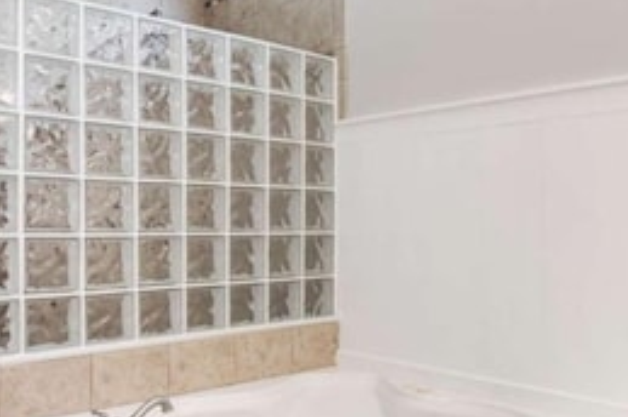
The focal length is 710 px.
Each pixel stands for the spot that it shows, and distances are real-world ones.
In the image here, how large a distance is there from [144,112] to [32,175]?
1.50ft

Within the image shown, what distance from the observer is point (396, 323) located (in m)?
2.82

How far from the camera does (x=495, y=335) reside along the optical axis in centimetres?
248

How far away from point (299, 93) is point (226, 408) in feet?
4.38

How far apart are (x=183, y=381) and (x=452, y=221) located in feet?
3.78

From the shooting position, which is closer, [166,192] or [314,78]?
[166,192]

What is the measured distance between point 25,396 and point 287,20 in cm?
200

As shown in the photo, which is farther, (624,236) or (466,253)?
(466,253)

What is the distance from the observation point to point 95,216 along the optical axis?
2.44 m

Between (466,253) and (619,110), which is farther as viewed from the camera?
(466,253)

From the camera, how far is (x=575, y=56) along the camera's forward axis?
2290 millimetres

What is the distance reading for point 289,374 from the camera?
2883 millimetres

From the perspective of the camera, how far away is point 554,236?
2.32m

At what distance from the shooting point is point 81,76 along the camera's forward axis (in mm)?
2381

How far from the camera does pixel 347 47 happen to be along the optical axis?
120 inches

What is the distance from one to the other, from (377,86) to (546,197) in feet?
3.01

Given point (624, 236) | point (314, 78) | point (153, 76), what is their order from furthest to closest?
1. point (314, 78)
2. point (153, 76)
3. point (624, 236)

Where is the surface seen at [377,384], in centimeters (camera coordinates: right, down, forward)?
(25, 68, 271)

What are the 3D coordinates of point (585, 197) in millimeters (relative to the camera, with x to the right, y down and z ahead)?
(875, -34, 2235)

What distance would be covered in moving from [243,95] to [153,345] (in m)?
1.04

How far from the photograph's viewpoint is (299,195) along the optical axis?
304 cm

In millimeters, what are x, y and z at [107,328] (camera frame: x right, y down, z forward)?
(-716, 422, 2488)

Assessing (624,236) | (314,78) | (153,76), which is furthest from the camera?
(314,78)
